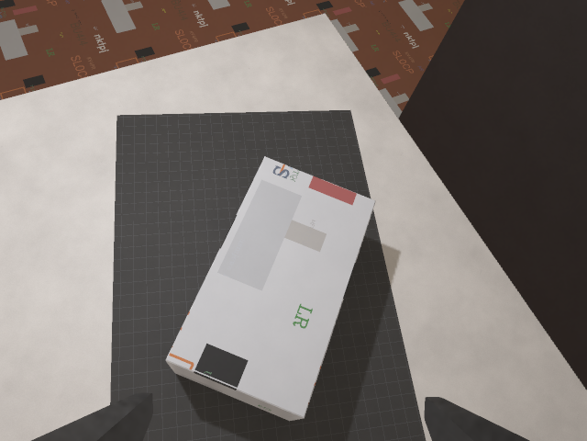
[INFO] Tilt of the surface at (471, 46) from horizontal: 90°
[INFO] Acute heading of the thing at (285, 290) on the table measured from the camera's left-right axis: 69°
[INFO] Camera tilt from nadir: 26°
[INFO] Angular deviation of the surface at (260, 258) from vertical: 90°
